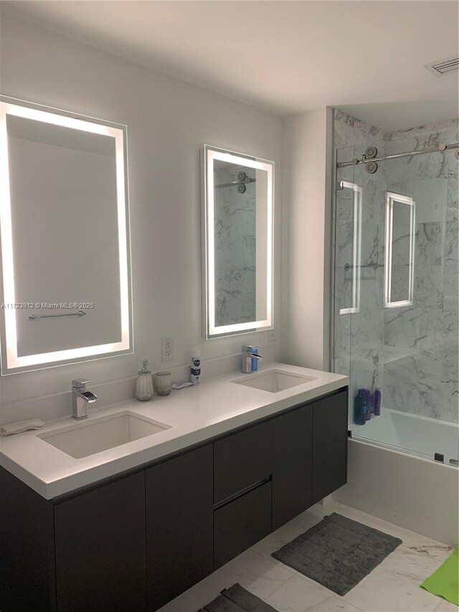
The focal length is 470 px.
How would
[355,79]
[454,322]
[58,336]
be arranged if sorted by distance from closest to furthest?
[58,336]
[355,79]
[454,322]

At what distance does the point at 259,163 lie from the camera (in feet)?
9.47

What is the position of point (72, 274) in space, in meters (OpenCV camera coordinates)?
(-0.68, -0.14, 2.04)

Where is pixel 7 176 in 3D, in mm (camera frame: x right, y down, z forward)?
(-848, -493, 1813)

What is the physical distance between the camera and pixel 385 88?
8.47 feet

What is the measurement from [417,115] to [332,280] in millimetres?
1193

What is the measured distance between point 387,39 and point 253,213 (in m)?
1.16

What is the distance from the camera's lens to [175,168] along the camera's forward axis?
244cm

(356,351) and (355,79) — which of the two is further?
(356,351)

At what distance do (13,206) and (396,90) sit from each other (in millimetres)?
2071

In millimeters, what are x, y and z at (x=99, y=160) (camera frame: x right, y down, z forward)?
(-574, -642, 2094)

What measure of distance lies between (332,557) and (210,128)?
2.35 metres

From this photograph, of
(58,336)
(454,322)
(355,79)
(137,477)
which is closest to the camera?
(137,477)

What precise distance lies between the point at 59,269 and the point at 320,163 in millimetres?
1736

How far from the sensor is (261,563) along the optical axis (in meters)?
2.38

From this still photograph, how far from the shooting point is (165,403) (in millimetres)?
2229

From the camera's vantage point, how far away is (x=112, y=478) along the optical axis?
5.30 ft

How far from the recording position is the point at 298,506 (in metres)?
2.47

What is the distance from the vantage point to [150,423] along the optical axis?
201 cm

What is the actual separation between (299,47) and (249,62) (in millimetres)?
259

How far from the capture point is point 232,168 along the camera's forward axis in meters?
2.71

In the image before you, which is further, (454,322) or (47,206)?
(454,322)

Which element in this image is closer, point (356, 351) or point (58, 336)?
point (58, 336)
